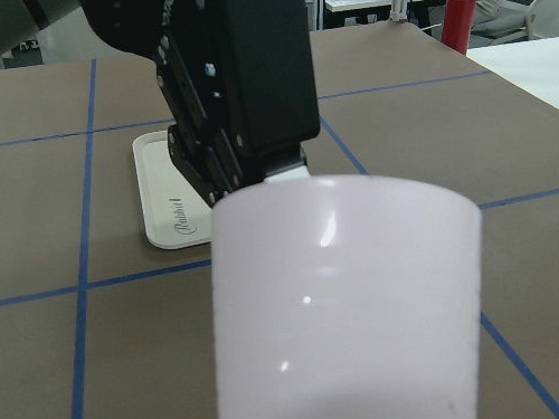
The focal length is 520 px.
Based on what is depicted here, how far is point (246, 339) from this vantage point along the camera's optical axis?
0.570 ft

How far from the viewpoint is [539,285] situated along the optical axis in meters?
0.57

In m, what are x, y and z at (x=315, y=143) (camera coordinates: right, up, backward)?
(0.059, 0.108, -0.840)

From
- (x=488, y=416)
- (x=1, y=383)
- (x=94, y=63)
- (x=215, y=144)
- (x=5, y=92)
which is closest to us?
(x=215, y=144)

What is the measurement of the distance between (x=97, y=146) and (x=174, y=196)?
22.1cm

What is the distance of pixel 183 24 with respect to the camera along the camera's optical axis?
23.1 cm

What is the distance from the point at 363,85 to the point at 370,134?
0.21m

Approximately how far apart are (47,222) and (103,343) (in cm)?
24.4

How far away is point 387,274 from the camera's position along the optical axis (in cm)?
16.4

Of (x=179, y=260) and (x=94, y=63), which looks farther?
(x=94, y=63)

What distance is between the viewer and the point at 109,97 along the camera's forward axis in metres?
1.01

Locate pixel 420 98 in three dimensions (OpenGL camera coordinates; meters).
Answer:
(0.264, 0.207, -0.967)

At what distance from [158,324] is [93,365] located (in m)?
0.07

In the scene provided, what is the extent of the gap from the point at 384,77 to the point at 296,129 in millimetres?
890

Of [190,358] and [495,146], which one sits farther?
[495,146]

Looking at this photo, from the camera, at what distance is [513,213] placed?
0.67 meters

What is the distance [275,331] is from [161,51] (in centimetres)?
16.3

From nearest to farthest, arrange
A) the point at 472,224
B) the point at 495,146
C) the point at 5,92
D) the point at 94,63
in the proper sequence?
the point at 472,224 → the point at 495,146 → the point at 5,92 → the point at 94,63

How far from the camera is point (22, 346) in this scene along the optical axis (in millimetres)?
518

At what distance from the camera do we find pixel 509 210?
2.228 ft

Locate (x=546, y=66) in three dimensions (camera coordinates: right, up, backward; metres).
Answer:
(0.684, 0.368, -1.335)

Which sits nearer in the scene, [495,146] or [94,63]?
[495,146]

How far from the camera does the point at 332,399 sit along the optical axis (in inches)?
6.35
